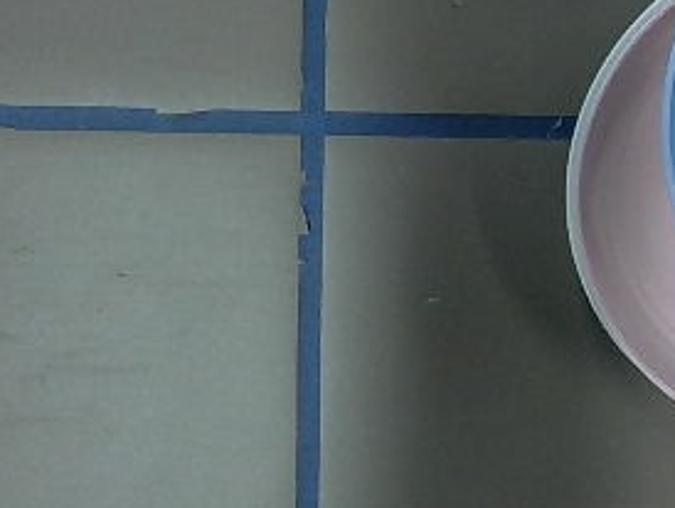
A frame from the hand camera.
Need depth of the spot at x=129, y=339 from the camera. Use inches.
Answer:
about 19.3 inches
Determine the distance from the spot at x=636, y=23 to the spot at x=412, y=166. Use inches.
Answer:
about 4.3 inches
how far away is the spot at x=13, y=87 from the camera in this shot
Use inches.
Answer:
about 18.6 inches
does the camera sit more than 40 inches from the spot at x=55, y=168
Return a boolean.
Answer:
false
Along the viewing direction, how far away is the spot at x=599, y=252? Use inches.
Answer:
about 17.8 inches
